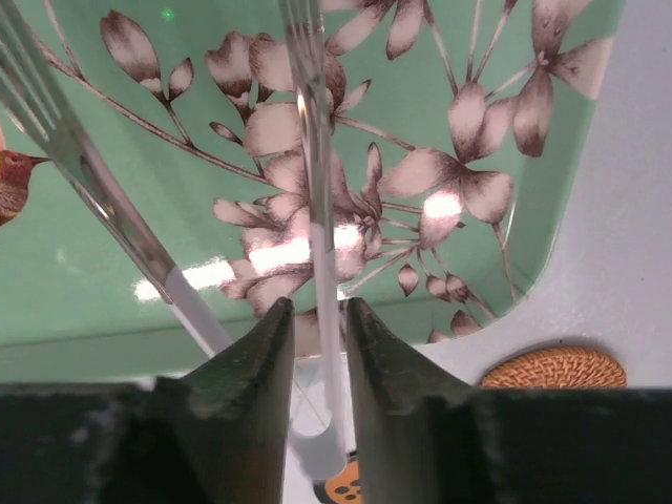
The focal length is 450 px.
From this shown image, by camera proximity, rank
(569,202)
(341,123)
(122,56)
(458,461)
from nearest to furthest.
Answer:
(458,461)
(122,56)
(341,123)
(569,202)

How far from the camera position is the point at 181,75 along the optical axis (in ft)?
0.469

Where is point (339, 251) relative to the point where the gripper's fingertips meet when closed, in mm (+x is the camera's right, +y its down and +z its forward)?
(7, -18, 42)

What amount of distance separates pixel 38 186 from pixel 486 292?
18.8 cm

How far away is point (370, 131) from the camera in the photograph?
16.3cm

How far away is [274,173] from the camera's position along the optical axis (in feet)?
0.548

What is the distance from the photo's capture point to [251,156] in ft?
0.531

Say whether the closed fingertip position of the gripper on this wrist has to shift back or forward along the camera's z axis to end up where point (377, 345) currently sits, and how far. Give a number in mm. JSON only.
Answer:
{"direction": "back", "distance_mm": 48}

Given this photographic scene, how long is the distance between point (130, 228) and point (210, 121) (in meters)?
0.054

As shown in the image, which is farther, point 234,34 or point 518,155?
point 518,155

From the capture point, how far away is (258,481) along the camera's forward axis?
86 mm

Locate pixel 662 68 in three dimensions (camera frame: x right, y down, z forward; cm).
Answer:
(12.0, -6.8, 16.9)

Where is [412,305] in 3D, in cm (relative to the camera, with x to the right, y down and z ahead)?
(3.5, 2.5, 21.3)

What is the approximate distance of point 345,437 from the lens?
27.5cm

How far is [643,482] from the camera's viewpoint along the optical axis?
0.031 meters

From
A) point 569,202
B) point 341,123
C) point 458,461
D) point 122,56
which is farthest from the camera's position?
point 569,202

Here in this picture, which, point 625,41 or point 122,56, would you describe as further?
point 625,41

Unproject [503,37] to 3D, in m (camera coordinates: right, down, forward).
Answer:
(0.055, -0.071, 0.151)

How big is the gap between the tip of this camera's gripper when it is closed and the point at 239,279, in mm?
56

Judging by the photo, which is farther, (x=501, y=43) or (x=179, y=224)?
(x=179, y=224)

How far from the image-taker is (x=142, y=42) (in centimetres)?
13.6

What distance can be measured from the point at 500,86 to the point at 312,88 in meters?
0.066

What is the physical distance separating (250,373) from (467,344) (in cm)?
17.9

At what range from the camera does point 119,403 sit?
37mm

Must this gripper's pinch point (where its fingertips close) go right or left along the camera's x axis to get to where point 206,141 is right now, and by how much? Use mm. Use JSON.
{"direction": "left", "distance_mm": 40}

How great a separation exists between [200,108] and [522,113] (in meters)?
0.115

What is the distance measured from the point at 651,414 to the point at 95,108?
0.162 meters
